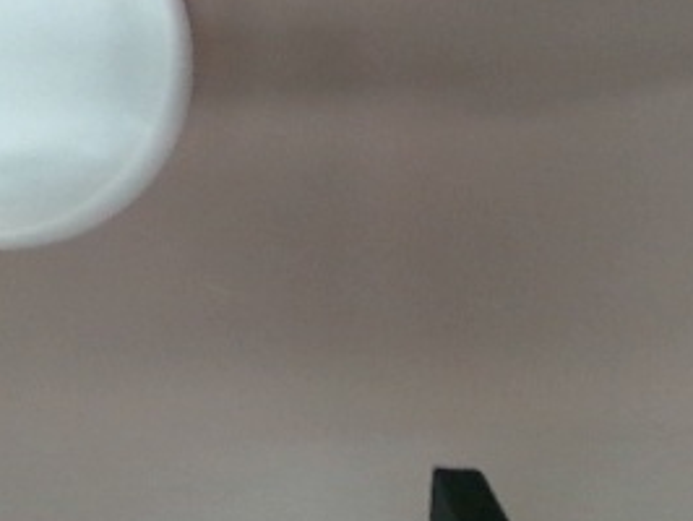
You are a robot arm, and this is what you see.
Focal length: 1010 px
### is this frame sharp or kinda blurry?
It's soft and blurry, with dim, uneven lighting.

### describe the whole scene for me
Most of the view is a plain brownish-grey surface with soft darker and lighter bands. A pale, rounded object is cut off by the top left corner. A small black piece, probably part of the gripper, pokes in from the bottom edge right of centre.

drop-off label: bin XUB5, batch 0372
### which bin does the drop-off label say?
The label says bin XUB5.

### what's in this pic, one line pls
A blurry close view of a plain brownish-grey surface with part of a round whitish object at the top left and a dark tip at the bottom edge.

### Is the camera closer to the table at column 123, row 509 than to point column 540, row 102?
no

